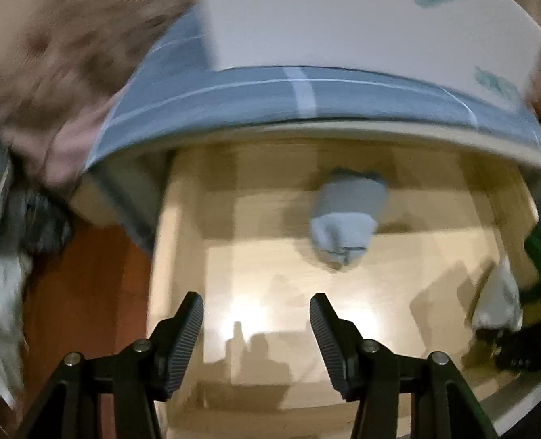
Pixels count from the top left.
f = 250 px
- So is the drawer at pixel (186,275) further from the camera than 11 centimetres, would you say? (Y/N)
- Y
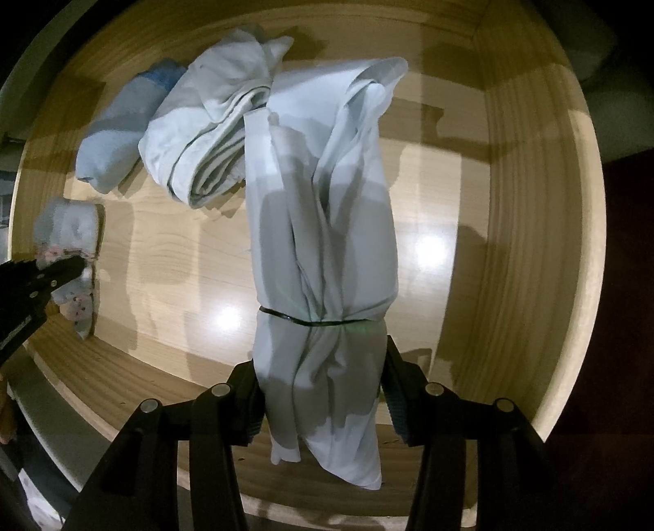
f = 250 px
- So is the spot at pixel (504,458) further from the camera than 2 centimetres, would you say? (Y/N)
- Y
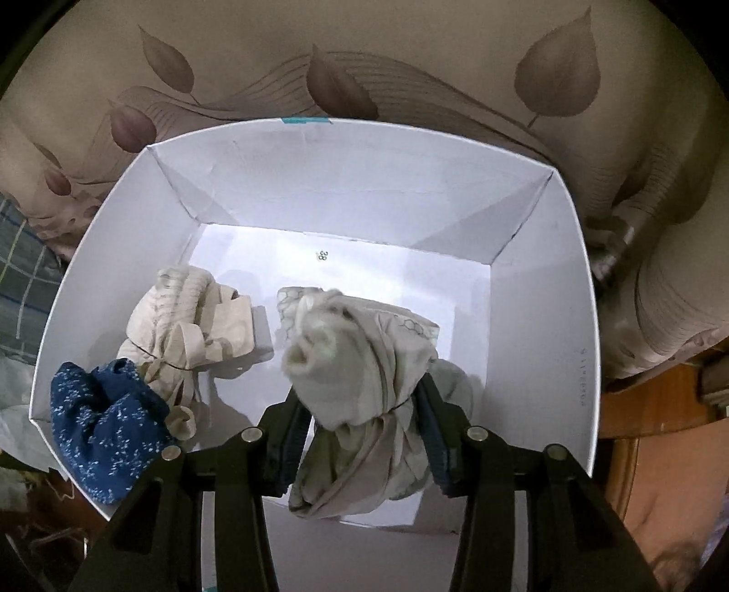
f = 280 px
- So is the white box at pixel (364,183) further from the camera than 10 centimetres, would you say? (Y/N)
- Y
